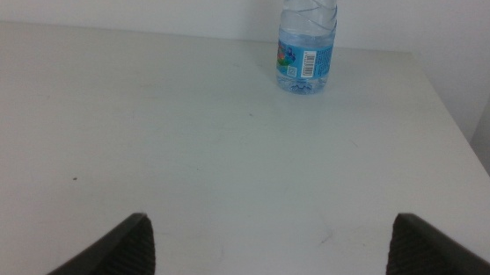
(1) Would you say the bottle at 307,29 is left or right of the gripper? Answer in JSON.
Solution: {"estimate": "right"}
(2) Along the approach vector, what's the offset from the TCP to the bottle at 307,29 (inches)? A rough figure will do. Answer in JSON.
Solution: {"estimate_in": 14}
